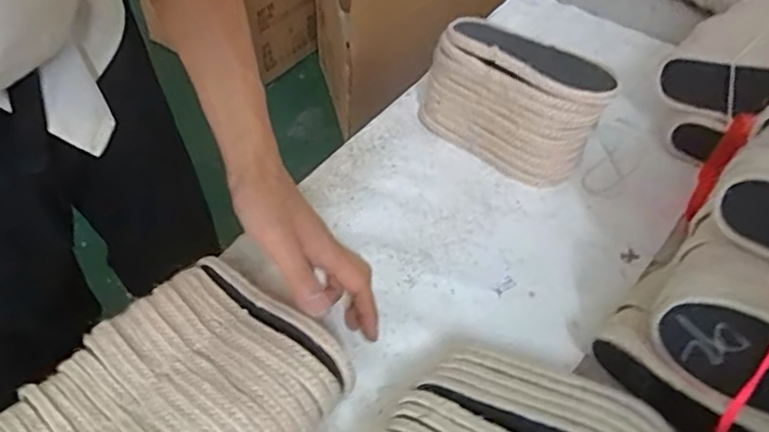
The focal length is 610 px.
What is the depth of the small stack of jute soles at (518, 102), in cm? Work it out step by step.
Opposite edges: (429, 67), (589, 136)
Real size ≈ 17.2 cm
Size in the image = √((589 - 429)² + (136 - 67)²) = 174 px
Depth = focal length · real size / size in the image = 610 · 17.2 / 174 = 60.3 cm
